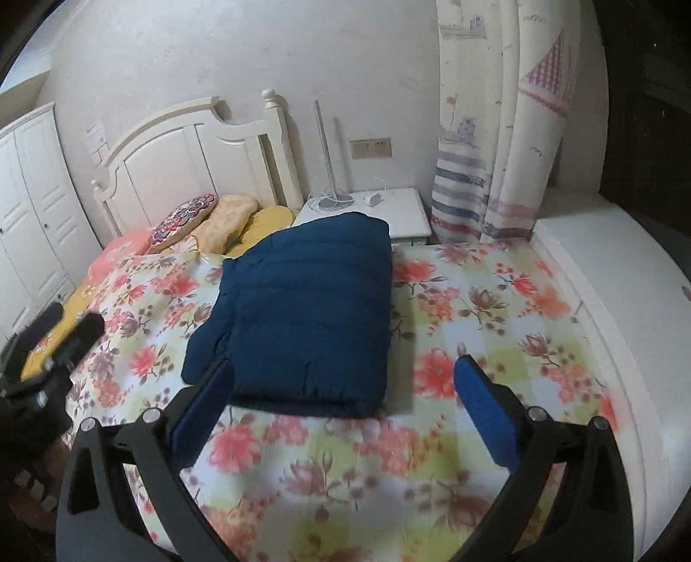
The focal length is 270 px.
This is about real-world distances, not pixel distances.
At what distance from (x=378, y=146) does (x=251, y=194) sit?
65.2 centimetres

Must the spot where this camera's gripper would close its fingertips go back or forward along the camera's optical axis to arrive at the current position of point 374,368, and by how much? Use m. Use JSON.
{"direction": "forward", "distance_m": 0.140}

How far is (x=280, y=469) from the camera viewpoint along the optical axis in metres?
0.256

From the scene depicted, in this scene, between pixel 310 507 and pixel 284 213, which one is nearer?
pixel 310 507

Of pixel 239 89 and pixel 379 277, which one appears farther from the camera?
pixel 239 89

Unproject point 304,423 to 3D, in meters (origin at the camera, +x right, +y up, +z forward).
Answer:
(-0.050, -0.174, 0.301)

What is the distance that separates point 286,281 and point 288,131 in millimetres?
988

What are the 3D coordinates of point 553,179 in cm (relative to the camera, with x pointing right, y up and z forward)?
(59.8, 30.3, 54.4)

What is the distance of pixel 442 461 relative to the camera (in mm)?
236

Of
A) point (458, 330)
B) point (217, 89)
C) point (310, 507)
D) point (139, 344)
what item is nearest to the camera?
point (310, 507)

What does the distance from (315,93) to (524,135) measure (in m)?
0.911

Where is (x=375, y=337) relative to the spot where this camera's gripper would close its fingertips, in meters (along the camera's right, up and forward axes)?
(0.033, -0.022, 0.164)

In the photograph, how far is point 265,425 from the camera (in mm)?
303

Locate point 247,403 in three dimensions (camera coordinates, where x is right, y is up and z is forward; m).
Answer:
(-0.131, -0.159, 0.316)

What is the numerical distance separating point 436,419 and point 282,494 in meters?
0.203

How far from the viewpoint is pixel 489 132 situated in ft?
1.952

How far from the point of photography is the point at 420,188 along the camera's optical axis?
3.784 ft

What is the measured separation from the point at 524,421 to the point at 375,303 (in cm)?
26.4

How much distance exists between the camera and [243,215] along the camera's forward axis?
43.53 inches

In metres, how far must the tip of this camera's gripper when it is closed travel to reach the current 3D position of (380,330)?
0.182

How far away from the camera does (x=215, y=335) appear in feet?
0.998

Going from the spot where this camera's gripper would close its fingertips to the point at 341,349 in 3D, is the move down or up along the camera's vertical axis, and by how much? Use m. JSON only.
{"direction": "down", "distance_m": 0.031}

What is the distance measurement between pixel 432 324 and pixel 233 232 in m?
0.921

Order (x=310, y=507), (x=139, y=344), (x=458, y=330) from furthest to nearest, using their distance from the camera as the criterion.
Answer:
(x=139, y=344) → (x=458, y=330) → (x=310, y=507)

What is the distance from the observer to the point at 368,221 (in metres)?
0.478

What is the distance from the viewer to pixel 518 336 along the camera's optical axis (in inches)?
13.17

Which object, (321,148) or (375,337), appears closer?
(375,337)
